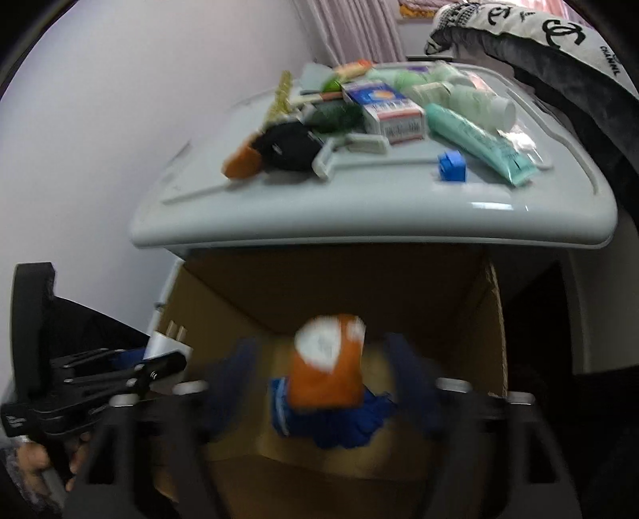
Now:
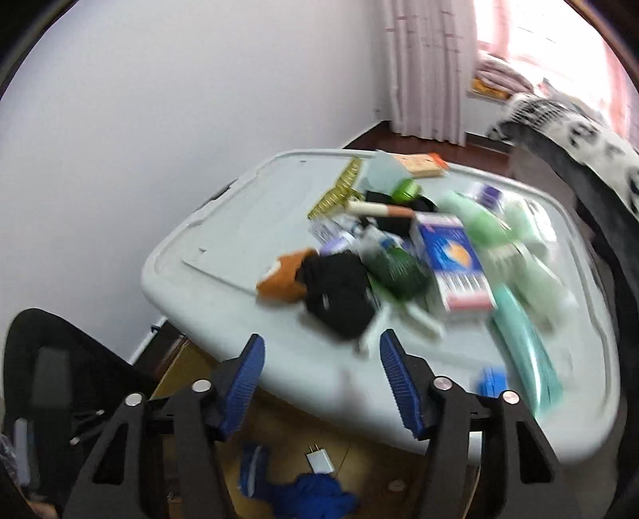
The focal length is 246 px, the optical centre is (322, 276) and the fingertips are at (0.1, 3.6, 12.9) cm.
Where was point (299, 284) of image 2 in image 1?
[254, 149]
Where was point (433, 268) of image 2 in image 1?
[362, 105]
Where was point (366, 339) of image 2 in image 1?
[317, 161]
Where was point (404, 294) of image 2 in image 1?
[342, 126]
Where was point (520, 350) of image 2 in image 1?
[466, 135]
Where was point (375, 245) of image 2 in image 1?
[310, 110]
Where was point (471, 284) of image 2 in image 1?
[398, 105]
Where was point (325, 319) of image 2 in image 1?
[283, 167]
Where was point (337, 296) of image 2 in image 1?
[286, 144]
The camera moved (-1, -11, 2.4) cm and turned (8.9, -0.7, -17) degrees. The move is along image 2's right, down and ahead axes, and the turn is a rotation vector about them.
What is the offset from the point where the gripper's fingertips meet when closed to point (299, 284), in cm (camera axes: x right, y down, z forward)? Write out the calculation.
Match in image 1: (254, 149)
Lens distortion: too large to triangulate
Depth ≈ 20.3 cm
Right of the camera = (x − centre x) × depth ÷ focal length = (299 − 322) × 20.3 ÷ 246 = -1.9 cm
Down from the camera = (y − centre y) × depth ÷ focal length = (284 − 276) × 20.3 ÷ 246 = 0.7 cm
From the fingertips = (right, down, depth) − fingertips = (-1.9, 0.7, 20.3) − (0.1, 3.6, 12.9) = (-2.0, -2.9, 7.4) cm
Between the fingers? no
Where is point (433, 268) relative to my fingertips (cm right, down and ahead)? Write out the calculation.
Match in image 1: (362, 105)
Lens distortion: too large to triangulate
Depth ≈ 19.3 cm
Right of the camera ≈ 9.4 cm
Down from the camera ≈ -0.7 cm
From the fingertips = (right, down, depth) − fingertips = (9.4, -0.7, 19.3) − (0.1, 3.6, 12.9) = (9.3, -4.3, 6.4) cm
Between the fingers? no
